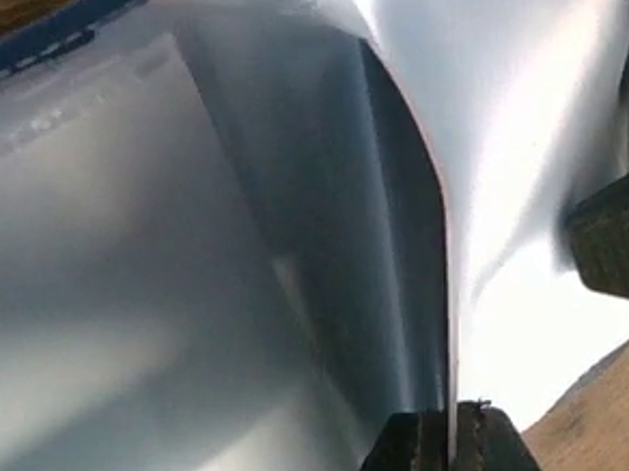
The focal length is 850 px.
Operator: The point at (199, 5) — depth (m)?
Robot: approximately 0.101 metres
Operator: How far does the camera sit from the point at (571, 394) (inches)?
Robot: approximately 6.6 inches
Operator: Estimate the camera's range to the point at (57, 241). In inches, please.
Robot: approximately 4.0 inches
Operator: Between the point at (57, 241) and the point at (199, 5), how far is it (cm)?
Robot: approximately 3.2 centimetres
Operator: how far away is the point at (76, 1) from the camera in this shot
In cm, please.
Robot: approximately 9.8 centimetres
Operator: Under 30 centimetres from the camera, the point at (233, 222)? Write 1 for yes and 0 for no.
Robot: 1
